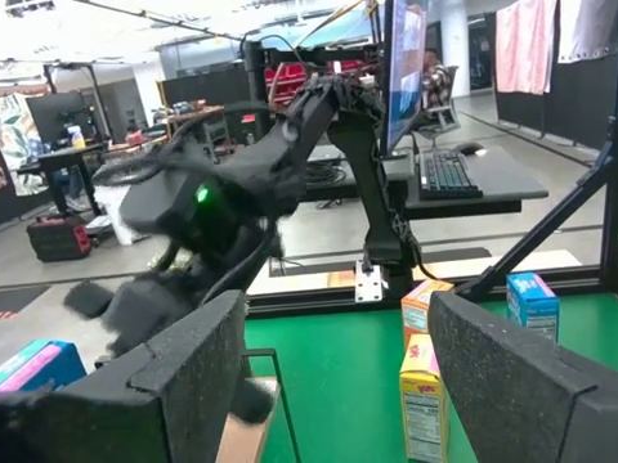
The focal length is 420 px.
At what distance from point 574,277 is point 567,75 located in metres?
4.837

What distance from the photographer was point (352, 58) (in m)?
1.234

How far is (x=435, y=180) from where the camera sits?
1182mm

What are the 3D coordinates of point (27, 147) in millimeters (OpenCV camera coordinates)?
(-3257, -975, 4724)

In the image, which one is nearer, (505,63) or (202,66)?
(202,66)

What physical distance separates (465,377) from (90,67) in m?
5.429

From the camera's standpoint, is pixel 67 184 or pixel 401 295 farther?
pixel 67 184

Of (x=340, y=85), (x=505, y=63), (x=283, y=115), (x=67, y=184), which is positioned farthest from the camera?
(x=505, y=63)

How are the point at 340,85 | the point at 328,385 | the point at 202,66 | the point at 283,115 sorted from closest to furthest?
the point at 283,115 < the point at 340,85 < the point at 328,385 < the point at 202,66

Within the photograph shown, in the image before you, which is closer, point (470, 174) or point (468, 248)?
point (470, 174)

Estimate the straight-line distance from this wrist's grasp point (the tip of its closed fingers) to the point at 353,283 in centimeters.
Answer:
77.4

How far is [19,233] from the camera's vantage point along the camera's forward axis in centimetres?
493.7

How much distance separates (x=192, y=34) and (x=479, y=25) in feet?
10.847

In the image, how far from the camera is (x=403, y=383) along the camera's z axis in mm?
435

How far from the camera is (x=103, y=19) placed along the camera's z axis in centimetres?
437.6

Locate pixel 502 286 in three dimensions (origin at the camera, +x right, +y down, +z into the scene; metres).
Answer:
(0.345, 0.098, 0.747)

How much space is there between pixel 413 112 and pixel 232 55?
3.892 metres

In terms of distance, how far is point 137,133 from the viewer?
4813 millimetres

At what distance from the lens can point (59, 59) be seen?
14.815ft

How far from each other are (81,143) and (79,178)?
0.418m

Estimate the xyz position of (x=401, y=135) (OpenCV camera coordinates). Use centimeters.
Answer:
(25.1, -26.2, 114.7)

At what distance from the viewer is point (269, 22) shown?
14.926 feet

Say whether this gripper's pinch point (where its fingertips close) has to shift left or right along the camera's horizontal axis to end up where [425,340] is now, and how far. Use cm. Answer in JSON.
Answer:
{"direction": "right", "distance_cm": 12.4}

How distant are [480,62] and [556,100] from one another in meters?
0.978

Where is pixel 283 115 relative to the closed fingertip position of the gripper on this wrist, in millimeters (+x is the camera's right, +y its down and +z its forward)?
(-34, -142, 328)

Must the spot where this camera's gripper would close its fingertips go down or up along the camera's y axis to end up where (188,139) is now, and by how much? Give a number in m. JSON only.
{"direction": "up", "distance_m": 0.088}

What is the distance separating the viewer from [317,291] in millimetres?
857
